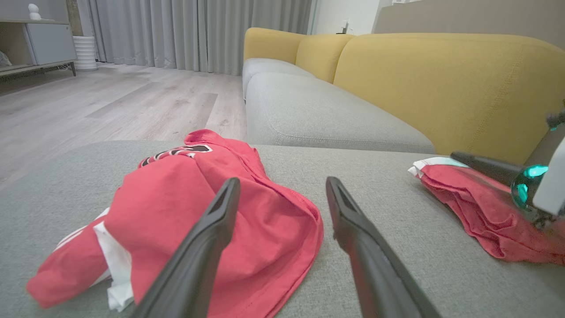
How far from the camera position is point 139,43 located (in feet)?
9.614

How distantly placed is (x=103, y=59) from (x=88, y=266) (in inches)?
159.36

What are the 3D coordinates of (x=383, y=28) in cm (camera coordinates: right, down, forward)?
(72.3, -100.7, 152.1)

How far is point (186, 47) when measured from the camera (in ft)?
10.042

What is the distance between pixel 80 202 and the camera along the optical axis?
0.213 metres

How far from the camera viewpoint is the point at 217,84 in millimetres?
2578

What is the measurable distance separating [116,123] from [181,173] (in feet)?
4.802

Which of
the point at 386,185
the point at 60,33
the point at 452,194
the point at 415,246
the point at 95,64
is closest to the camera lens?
the point at 415,246

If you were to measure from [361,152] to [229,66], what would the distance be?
3.416 meters

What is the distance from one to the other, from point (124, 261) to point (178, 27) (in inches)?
145.72

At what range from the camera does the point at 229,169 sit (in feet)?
0.599

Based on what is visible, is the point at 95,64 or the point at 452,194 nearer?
the point at 452,194

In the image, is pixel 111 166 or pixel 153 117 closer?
pixel 111 166

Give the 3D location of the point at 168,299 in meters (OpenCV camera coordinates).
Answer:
(-0.028, 0.032, 0.052)

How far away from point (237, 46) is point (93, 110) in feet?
7.775

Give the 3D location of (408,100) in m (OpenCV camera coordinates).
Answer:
(0.507, -0.277, 0.861)

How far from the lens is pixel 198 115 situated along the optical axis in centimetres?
156.9

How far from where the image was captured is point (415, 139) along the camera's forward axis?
0.670 m

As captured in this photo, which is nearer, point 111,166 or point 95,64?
point 111,166

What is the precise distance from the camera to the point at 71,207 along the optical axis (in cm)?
20.6

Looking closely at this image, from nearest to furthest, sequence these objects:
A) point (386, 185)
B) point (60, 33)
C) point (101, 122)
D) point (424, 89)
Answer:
point (386, 185) → point (424, 89) → point (101, 122) → point (60, 33)

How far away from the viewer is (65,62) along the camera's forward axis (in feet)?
6.437

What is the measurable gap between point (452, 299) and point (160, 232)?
0.227 metres
